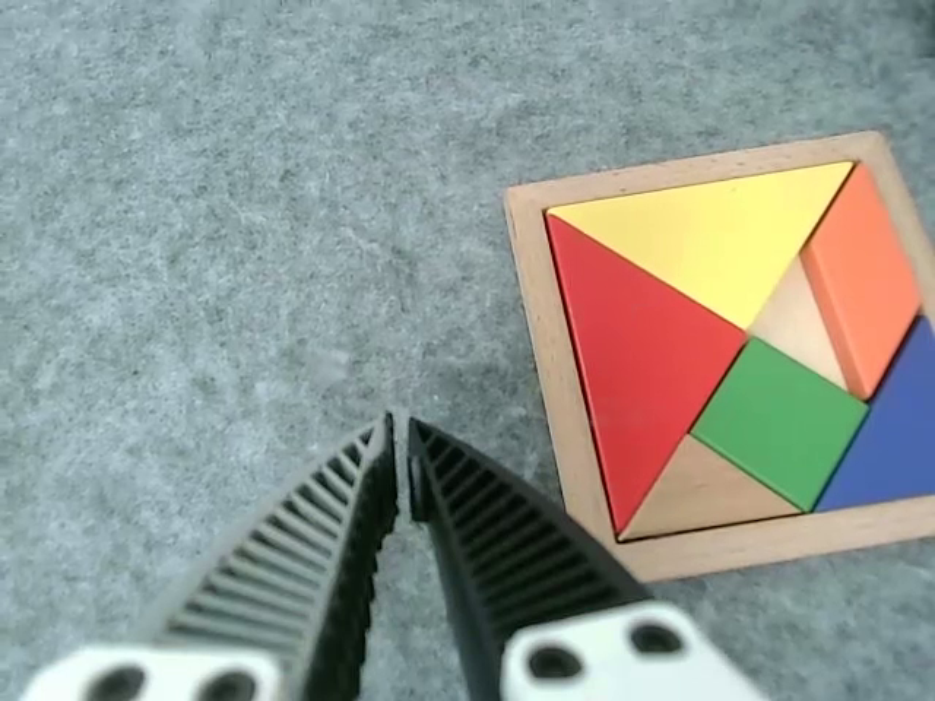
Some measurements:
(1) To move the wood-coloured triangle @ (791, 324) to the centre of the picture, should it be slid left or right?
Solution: left
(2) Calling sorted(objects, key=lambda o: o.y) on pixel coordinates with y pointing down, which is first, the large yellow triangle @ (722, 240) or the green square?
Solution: the large yellow triangle
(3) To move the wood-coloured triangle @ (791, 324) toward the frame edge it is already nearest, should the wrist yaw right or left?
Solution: left
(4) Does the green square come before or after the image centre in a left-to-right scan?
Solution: after
